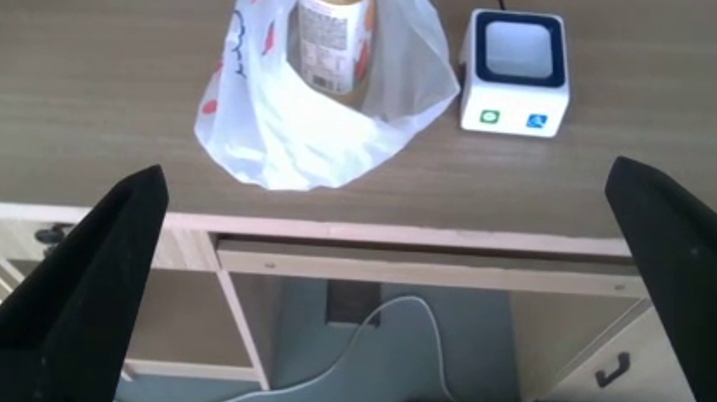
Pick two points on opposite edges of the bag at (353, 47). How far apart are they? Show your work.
True size ≈ 22.0 cm
Endpoints: (234, 9), (457, 81)
Size in the image = √((457 − 234)² + (81 − 9)²) = 234 px
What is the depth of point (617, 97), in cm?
60.2
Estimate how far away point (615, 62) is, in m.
0.633
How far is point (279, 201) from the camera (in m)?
0.525
